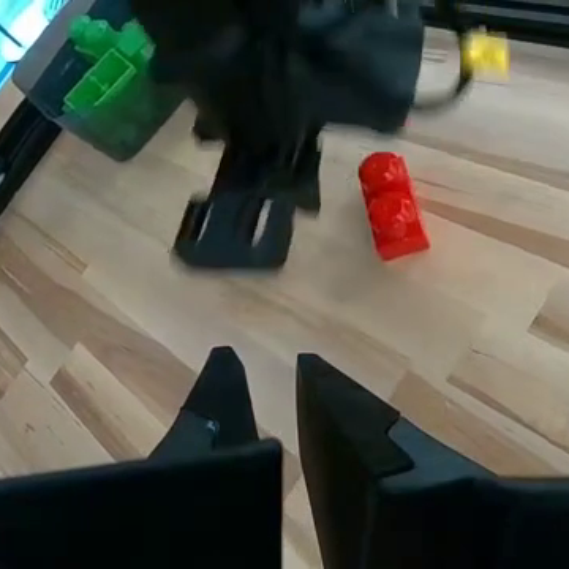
<question>The red block at (391, 206): how wide? Report lengths in cm. Round it.</question>
<answer>3 cm</answer>
<question>real length of the red block at (391, 206)? Report lengths in cm. Round it.</question>
<answer>7 cm</answer>
